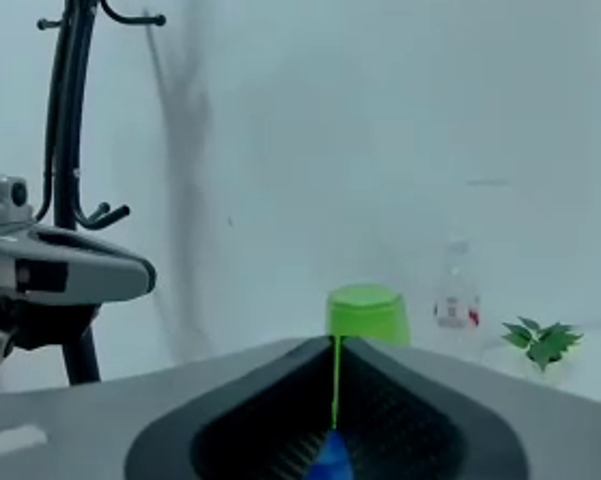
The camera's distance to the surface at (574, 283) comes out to 0.50 metres.
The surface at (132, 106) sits 0.61 metres from the camera.
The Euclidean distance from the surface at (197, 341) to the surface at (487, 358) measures 0.54 metres.
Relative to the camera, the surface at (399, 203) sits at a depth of 0.55 metres.
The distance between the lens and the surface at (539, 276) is 0.51 metres.
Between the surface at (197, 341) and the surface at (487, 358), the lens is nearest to the surface at (487, 358).
